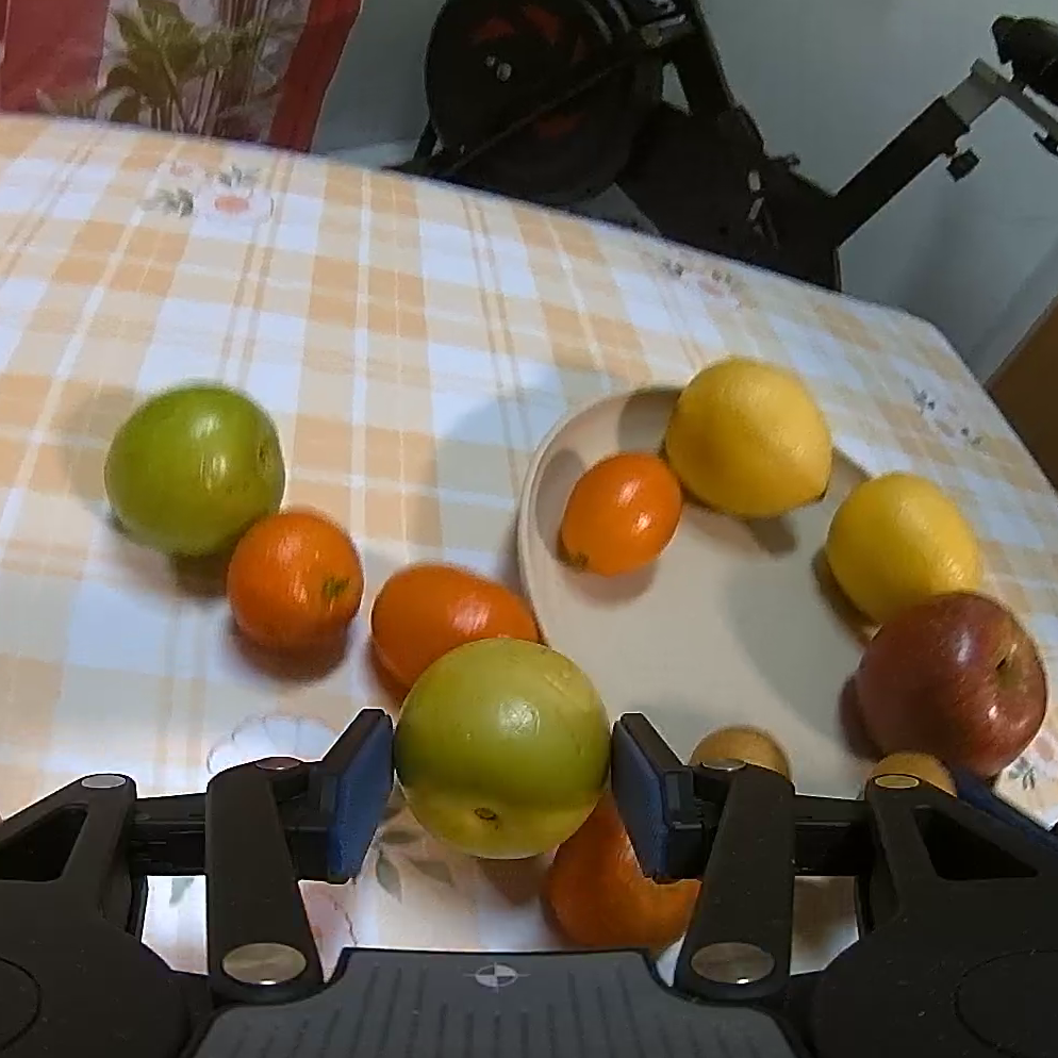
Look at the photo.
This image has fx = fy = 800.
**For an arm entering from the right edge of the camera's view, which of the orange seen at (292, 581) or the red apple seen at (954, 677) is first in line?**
the red apple

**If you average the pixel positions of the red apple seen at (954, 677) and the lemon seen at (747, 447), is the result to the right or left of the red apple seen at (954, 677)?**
left

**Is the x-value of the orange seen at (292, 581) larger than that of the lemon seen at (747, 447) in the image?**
no

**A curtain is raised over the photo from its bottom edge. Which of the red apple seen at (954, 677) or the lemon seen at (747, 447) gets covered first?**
the red apple

